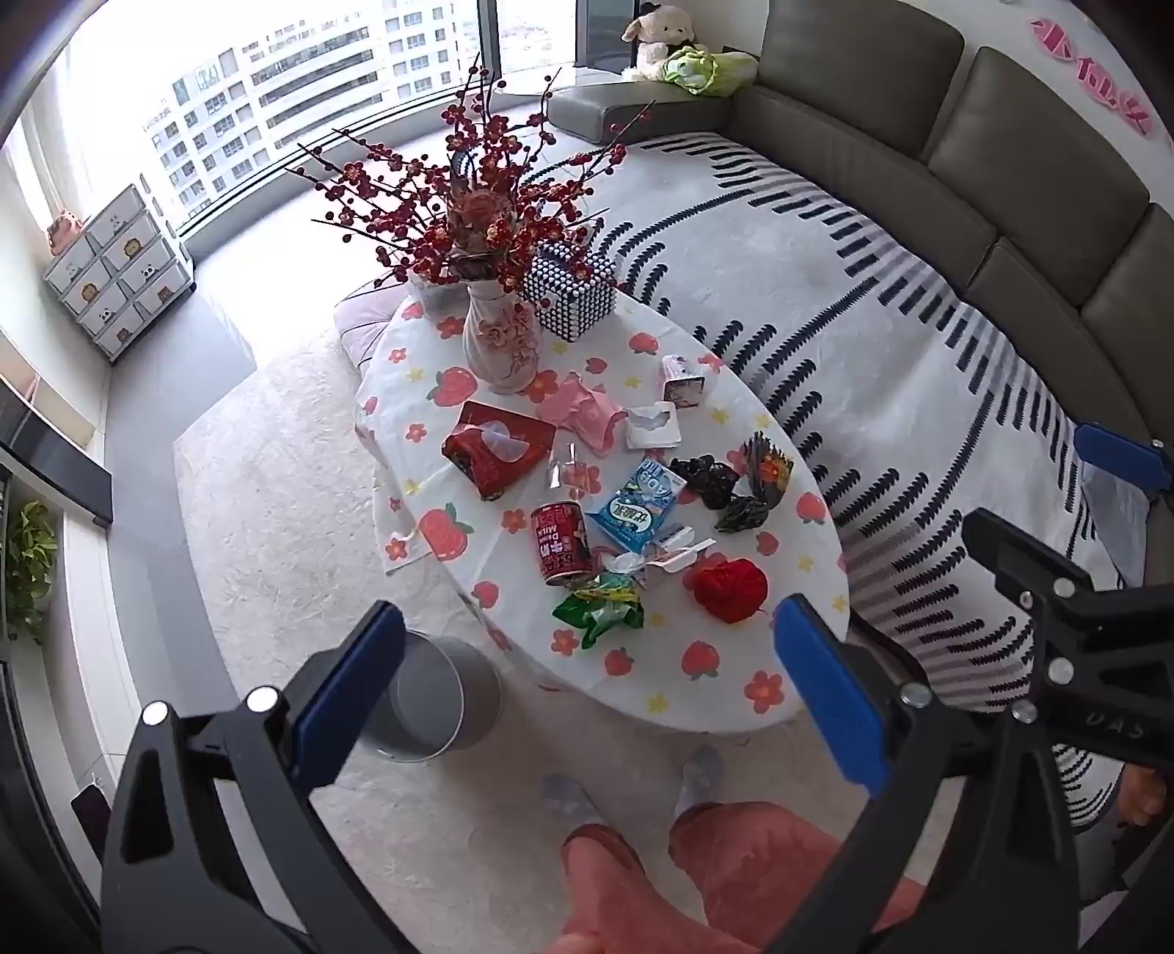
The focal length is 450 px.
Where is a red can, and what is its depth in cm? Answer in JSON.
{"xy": [560, 531], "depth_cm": 52.8}
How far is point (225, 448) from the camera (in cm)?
109.1
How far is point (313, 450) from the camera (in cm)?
108.8
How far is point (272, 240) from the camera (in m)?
1.627
